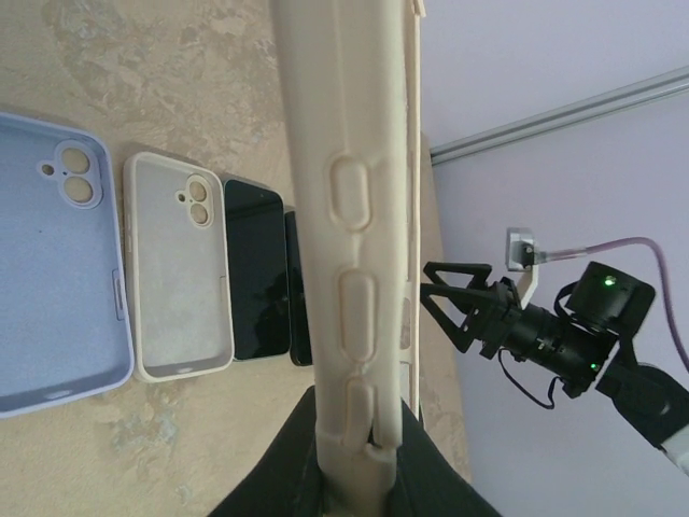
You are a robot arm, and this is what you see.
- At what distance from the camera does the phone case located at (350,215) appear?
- Around 4.6 centimetres.
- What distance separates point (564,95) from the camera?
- Around 71.3 centimetres.
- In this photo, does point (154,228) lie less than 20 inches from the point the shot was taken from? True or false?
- True.
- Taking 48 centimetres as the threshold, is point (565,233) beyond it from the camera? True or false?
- True.
